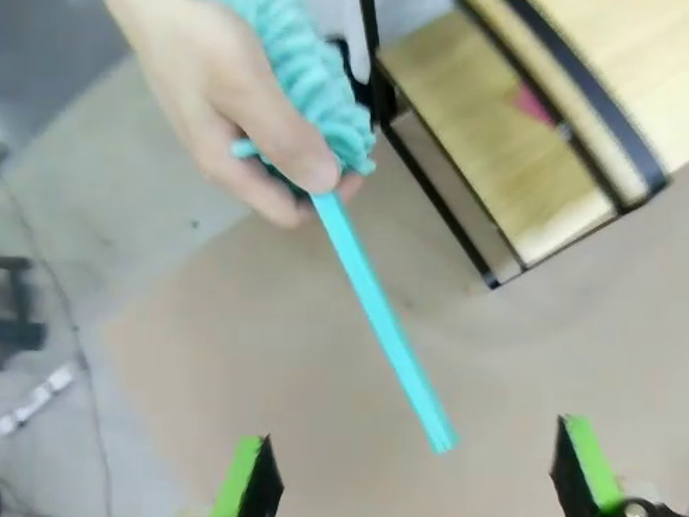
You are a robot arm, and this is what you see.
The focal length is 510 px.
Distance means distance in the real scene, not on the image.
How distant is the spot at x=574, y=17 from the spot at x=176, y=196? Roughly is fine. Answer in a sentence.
My estimate is 150 centimeters.
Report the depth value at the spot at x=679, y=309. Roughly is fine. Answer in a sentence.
It's 46 centimeters away.
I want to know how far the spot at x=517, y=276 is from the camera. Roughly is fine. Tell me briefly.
Around 49 centimeters.
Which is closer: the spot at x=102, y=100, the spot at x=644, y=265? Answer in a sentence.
That would be the spot at x=644, y=265.
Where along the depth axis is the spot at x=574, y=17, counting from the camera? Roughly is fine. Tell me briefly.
Maybe 17 centimeters.
